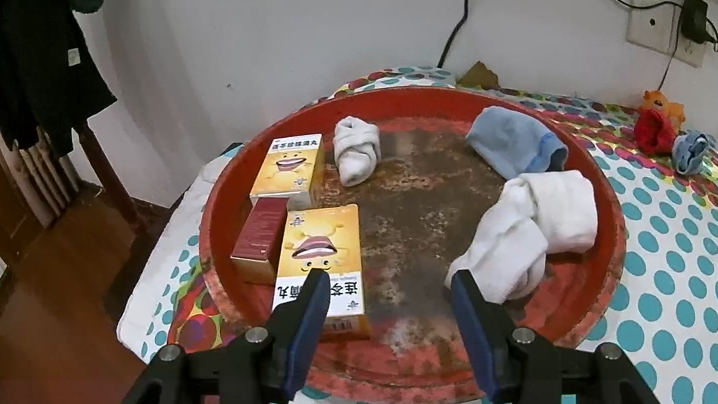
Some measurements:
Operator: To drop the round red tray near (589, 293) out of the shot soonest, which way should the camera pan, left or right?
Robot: left
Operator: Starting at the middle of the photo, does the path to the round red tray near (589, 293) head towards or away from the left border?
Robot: away from
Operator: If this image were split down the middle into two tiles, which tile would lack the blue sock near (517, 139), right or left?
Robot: left
